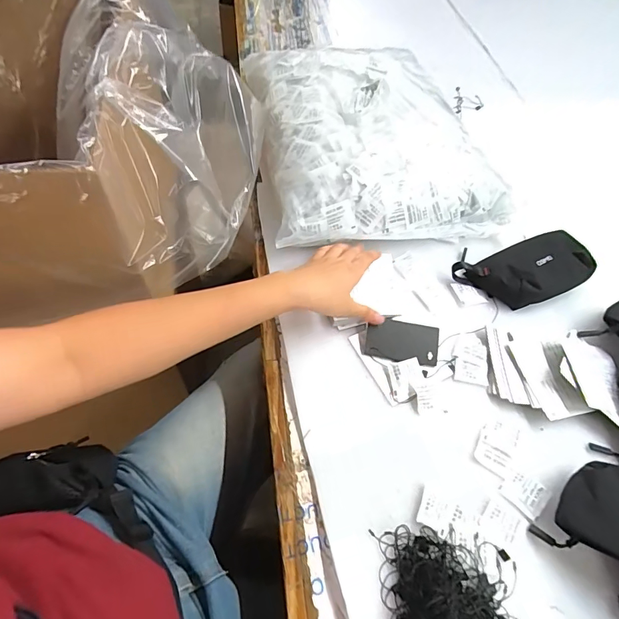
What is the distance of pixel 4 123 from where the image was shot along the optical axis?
0.68 m

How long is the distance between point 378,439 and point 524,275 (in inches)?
11.94

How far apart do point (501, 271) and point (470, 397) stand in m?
0.18

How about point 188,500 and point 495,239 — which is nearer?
point 188,500

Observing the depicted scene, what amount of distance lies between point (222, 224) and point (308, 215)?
0.407 ft

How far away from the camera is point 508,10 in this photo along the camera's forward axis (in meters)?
1.47

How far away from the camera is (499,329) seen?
0.53m

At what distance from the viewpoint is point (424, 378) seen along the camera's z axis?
1.600 ft

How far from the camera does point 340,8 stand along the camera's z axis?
1316 mm

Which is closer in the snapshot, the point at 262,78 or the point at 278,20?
the point at 262,78

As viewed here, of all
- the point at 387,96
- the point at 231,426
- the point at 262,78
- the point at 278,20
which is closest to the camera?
the point at 231,426

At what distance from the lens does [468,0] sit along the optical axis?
1482mm

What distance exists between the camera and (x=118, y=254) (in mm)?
443

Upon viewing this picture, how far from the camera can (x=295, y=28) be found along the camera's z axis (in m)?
1.05

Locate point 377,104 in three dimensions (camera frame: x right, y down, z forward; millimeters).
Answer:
(103, -314, 624)

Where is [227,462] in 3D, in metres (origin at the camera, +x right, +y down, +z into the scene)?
(-0.102, 0.191, 0.506)

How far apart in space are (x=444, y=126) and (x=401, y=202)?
0.17 m

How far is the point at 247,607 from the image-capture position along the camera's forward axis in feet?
3.10

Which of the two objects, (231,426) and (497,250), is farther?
(497,250)

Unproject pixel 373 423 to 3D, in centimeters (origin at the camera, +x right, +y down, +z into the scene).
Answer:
(7.1, 12.8, 45.8)

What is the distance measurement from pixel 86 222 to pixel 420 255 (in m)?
0.43

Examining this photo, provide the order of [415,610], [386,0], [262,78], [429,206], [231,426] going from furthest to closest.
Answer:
[386,0] → [262,78] → [429,206] → [231,426] → [415,610]

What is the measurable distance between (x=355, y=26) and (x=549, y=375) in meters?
1.33
